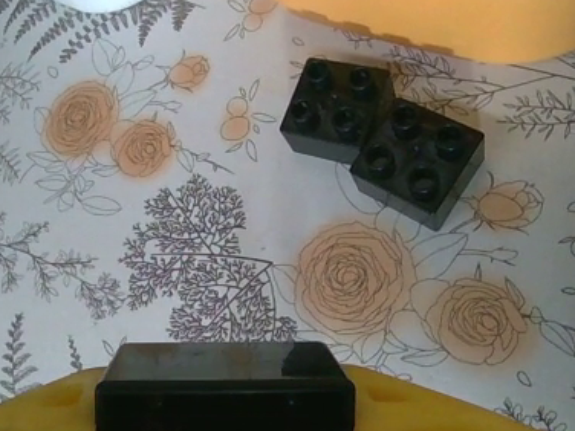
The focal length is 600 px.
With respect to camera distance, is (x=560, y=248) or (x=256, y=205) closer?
(x=560, y=248)

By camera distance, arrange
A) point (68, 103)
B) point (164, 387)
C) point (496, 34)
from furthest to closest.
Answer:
1. point (68, 103)
2. point (496, 34)
3. point (164, 387)

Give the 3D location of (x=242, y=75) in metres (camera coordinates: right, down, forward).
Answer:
(-0.019, -0.060, 0.251)

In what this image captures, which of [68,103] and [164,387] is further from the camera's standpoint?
[68,103]

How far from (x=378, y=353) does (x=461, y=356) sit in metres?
0.025

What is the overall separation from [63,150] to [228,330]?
0.119 m

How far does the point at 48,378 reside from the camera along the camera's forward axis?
0.230 meters

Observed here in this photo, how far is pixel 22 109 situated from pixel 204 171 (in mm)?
112

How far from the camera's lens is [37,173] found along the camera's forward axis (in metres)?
0.265

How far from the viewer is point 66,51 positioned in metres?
0.285

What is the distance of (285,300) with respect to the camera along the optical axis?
0.215m

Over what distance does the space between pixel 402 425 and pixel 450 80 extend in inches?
6.81

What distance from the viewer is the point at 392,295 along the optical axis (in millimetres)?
205

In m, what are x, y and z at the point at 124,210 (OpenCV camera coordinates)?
(-0.068, -0.002, 0.245)

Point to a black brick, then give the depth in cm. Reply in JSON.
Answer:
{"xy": [225, 425], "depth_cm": 7.3}

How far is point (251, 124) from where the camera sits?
0.792 ft

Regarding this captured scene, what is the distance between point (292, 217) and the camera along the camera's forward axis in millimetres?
224

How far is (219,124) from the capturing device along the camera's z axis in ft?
0.806
